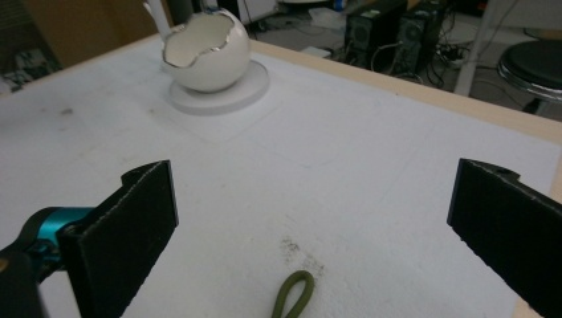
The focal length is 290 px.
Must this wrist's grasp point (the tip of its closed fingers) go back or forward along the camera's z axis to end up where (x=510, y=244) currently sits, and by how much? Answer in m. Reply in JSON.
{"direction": "back", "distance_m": 0.044}

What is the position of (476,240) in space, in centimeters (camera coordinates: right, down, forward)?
(5.6, 2.3, 8.1)

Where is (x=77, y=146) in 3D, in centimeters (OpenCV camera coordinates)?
(-28.7, -1.9, 40.4)

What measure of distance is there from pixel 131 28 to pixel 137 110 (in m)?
1.737

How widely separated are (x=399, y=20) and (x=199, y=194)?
166.7cm

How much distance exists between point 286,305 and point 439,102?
336 mm

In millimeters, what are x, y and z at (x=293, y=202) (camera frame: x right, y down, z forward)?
(14, 43, 292)

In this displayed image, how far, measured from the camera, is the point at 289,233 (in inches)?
10.44

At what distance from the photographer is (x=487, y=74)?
1638 mm

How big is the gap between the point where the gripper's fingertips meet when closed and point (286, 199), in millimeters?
186

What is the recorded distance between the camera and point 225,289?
23.3cm

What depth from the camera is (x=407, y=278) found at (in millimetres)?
225

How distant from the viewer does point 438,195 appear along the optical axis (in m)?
0.280

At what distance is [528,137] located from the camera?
32.5 cm

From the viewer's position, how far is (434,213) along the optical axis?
0.867ft

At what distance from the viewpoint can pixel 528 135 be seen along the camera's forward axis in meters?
0.326

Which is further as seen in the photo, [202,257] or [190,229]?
[190,229]

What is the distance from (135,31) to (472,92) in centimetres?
204.5

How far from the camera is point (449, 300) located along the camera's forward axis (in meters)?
0.210

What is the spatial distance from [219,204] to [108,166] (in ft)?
0.570

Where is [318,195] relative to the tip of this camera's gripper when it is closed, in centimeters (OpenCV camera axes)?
(3.1, 2.8, 18.2)

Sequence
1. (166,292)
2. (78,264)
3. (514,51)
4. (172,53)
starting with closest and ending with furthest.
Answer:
1. (78,264)
2. (166,292)
3. (172,53)
4. (514,51)

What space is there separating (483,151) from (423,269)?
0.558 feet

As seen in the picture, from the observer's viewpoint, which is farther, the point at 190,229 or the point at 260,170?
the point at 260,170

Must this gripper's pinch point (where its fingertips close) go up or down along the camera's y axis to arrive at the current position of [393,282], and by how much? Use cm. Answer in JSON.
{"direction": "down", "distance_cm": 8.8}

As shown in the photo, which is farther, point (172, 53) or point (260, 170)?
point (172, 53)

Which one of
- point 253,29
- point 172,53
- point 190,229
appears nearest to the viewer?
point 190,229
